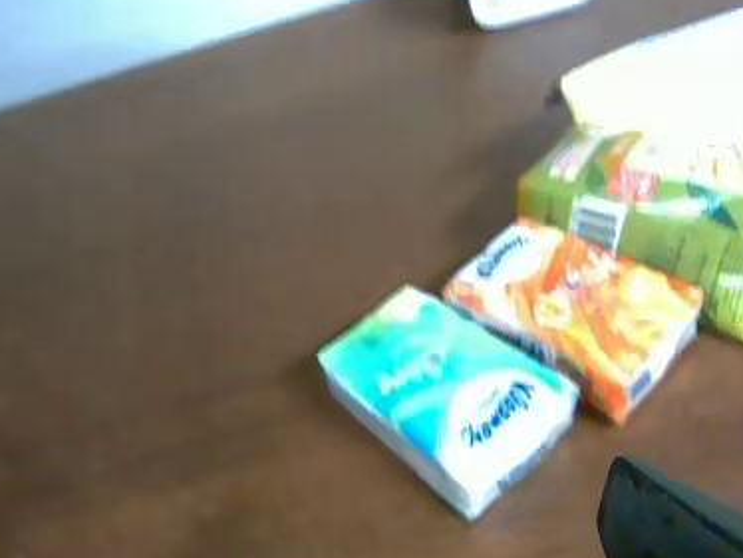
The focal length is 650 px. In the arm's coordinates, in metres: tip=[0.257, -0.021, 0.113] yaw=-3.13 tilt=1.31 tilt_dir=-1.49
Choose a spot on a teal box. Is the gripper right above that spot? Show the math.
Teal box: pixel (449, 398)
Where the gripper would land: below the picture
Gap right in the picture ≈ 0.032 m
Gap up in the picture ≈ 0.083 m
Picture right, in the arm's axes = (cos(yaw), sin(yaw)) = (cos(-3.13), sin(-3.13)) = (-1.000, -0.012)
Picture up, in the arm's axes = (-sin(yaw), cos(yaw)) = (0.012, -1.000)
Move = gap right * picture right + gap up * picture up = 0.032 * (-1.000, -0.012) + 0.083 * (0.012, -1.000) = (-0.031, -0.083) m
Target = tip + move = (0.257, -0.021) + (-0.031, -0.083) = (0.226, -0.104) m
Length of the move = sqrt((-0.031)^2 + (-0.083)^2) = 0.089 m
Lined up (within 0.02 m)? 0.089 >= 0.02, so no
